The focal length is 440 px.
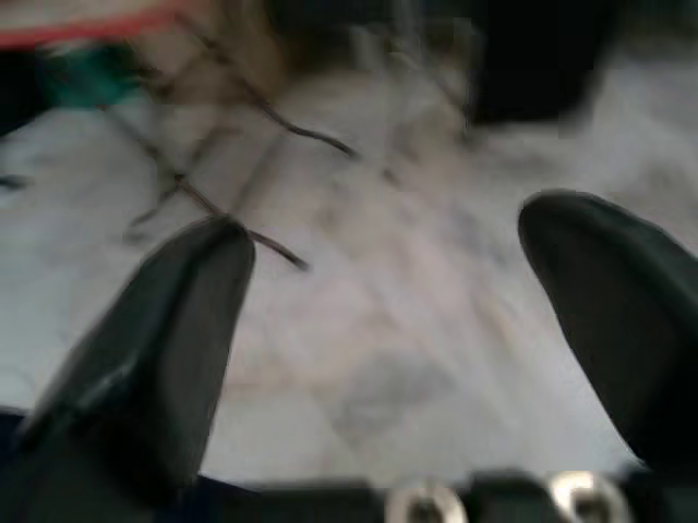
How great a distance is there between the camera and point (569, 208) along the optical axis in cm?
8.4

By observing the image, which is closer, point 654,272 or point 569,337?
point 654,272

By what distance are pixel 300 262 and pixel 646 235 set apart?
997mm

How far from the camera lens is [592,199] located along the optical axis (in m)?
0.09

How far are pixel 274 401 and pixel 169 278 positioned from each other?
81.1 cm

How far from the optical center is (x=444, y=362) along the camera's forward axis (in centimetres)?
82.9

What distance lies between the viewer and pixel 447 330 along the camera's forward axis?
86.0 centimetres

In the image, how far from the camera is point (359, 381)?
83.0cm

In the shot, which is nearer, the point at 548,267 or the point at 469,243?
the point at 548,267

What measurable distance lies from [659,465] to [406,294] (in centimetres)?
85.8

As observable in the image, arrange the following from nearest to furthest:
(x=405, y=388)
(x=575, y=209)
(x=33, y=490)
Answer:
(x=33, y=490), (x=575, y=209), (x=405, y=388)

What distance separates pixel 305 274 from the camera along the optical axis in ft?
3.32

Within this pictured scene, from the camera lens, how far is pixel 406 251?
1002 millimetres

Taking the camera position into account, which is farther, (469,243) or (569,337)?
(469,243)

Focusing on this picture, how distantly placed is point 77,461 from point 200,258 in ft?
0.11

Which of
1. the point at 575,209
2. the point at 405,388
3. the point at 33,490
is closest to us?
the point at 33,490

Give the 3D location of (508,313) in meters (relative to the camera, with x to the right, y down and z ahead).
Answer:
(0.317, 0.109, 0.859)

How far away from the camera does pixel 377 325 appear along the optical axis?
0.89 metres

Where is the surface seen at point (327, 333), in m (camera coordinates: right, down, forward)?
(-0.040, 0.155, 0.895)

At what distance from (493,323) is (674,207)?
453mm

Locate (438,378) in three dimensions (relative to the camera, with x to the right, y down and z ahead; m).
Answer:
(0.171, 0.225, 0.817)

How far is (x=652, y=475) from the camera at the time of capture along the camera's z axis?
0.06m

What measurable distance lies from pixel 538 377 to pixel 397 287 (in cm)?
32.0
